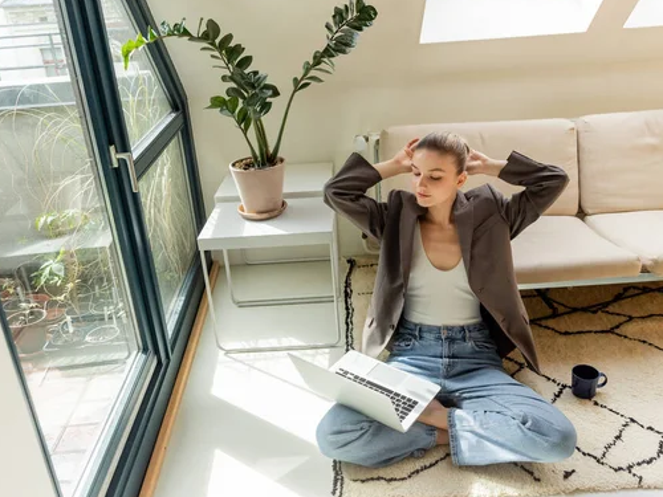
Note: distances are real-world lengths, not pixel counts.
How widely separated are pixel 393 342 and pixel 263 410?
0.49m

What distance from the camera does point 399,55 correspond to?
2.60 meters

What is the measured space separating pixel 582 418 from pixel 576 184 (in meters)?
1.06

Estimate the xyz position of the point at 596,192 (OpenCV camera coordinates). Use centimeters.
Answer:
(111, -23, 256)

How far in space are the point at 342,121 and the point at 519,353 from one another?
129cm

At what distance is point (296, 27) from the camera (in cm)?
243

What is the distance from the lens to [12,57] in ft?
4.48

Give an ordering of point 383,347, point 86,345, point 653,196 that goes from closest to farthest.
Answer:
point 86,345
point 383,347
point 653,196

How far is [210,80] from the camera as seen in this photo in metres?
2.66

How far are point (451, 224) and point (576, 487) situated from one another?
820 millimetres

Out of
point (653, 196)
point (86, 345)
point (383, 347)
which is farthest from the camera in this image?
point (653, 196)

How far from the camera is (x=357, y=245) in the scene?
308 centimetres

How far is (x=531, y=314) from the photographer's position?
2.49m

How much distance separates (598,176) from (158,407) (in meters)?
1.95

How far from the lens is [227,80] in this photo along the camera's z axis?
210 centimetres

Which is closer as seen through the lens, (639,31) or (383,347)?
(383,347)

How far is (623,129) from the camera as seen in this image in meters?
2.55

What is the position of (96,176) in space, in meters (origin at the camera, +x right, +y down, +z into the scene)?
(-0.67, -0.20, 1.76)

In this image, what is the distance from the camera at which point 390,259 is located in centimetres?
196

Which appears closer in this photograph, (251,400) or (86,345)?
(86,345)

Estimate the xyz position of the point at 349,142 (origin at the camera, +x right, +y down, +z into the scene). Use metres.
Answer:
(0.08, -0.49, 2.85)

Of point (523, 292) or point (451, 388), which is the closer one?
point (451, 388)

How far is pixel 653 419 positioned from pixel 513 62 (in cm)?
157
